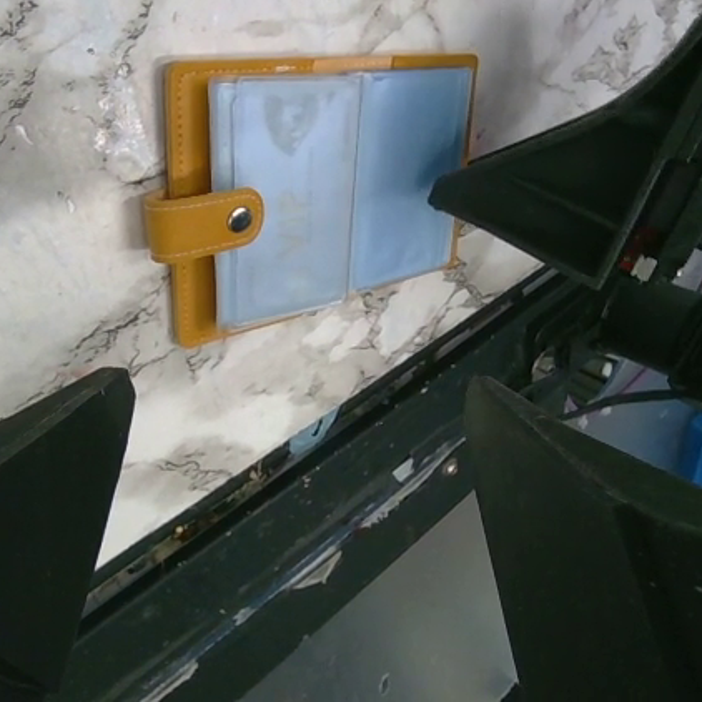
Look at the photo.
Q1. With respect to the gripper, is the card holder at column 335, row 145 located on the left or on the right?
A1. right

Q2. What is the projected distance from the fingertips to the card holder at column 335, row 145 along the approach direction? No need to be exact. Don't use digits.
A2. five inches

